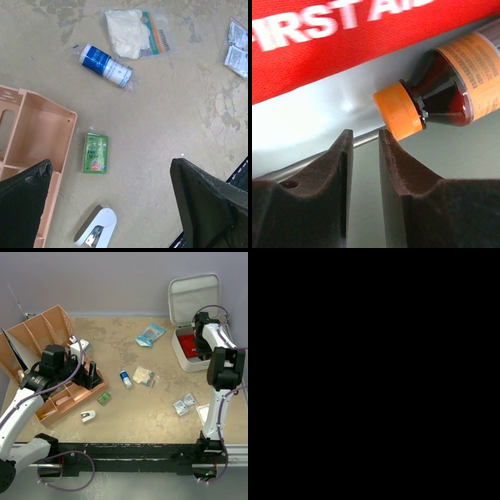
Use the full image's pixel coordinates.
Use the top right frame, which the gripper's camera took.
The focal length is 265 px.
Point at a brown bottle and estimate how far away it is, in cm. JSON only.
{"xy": [477, 71], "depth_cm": 12.4}
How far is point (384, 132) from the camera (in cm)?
13.6
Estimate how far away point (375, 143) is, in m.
0.177
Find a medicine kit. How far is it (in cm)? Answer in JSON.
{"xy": [361, 35], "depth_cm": 11.1}
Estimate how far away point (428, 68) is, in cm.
13.8
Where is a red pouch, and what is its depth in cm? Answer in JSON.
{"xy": [288, 23], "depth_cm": 9.6}
